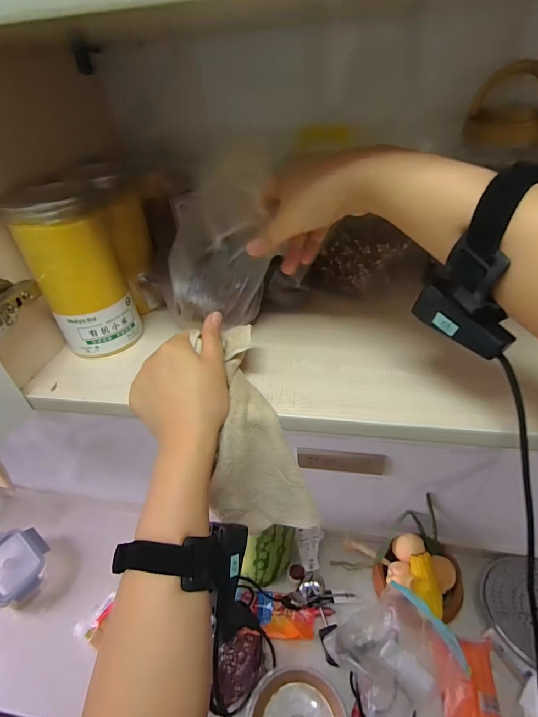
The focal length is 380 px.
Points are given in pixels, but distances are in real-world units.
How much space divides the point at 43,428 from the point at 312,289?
3.418 ft

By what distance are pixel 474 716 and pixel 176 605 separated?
30.02 inches

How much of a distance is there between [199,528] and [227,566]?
0.168ft

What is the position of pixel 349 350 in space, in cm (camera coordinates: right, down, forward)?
(8.4, -0.6, 39.5)

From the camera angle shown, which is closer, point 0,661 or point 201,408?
point 201,408

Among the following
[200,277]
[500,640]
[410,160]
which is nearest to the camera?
[410,160]

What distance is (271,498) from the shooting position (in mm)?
368

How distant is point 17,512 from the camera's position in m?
1.041

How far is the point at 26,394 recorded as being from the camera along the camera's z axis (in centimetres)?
37.0

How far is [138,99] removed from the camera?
1.634 feet

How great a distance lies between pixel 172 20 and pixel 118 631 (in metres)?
0.603

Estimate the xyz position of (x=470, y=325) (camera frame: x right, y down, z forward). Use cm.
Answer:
(14.1, -2.1, 26.6)

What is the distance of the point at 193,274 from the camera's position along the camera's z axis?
1.282ft

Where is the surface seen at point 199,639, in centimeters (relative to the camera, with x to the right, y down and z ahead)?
(-4.6, 18.7, 23.6)

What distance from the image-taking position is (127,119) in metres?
0.505

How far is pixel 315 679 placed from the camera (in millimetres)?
689

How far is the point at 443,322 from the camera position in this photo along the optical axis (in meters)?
0.280

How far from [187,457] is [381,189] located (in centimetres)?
23.5

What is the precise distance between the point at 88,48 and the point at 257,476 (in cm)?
50.7

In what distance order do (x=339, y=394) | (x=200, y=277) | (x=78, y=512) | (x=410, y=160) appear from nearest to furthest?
(x=410, y=160) < (x=339, y=394) < (x=200, y=277) < (x=78, y=512)

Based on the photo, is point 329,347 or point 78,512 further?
point 78,512

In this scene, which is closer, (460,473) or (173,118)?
(173,118)

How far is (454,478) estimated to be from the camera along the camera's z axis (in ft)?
2.574
